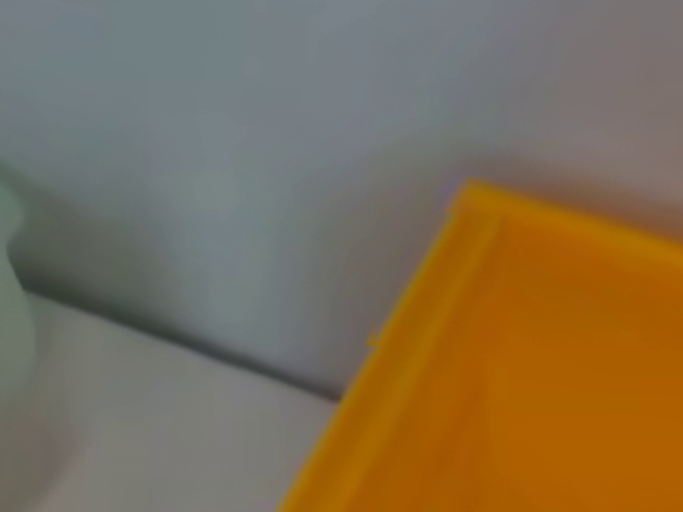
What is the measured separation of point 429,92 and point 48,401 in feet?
0.57

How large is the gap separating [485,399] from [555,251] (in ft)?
0.18

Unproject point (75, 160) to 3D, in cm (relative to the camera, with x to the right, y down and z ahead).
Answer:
(-8.6, -3.1, 40.1)

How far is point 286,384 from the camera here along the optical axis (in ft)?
1.38

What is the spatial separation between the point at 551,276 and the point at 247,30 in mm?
104

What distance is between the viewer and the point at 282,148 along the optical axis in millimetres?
359

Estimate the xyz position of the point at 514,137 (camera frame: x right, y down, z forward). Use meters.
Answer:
(0.044, -0.030, 0.323)

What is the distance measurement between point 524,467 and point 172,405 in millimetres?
118

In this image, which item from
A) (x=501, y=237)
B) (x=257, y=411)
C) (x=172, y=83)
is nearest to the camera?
(x=501, y=237)

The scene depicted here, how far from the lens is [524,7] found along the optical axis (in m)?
0.30

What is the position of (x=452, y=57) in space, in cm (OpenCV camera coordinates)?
(2.8, -5.0, 31.6)

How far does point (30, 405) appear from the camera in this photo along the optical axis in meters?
0.41

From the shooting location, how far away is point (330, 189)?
14.19 inches

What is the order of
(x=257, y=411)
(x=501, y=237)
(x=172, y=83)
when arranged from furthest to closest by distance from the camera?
(x=257, y=411) → (x=172, y=83) → (x=501, y=237)

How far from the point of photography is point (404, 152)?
1.118ft

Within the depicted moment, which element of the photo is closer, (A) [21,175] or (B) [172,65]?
(B) [172,65]

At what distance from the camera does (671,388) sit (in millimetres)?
327

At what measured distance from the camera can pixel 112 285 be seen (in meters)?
0.43

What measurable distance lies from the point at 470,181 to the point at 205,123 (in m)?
0.08

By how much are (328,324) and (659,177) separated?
12.4cm

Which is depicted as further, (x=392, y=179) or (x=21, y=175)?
(x=21, y=175)

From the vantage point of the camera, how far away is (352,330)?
0.39 m

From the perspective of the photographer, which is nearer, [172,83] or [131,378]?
[172,83]
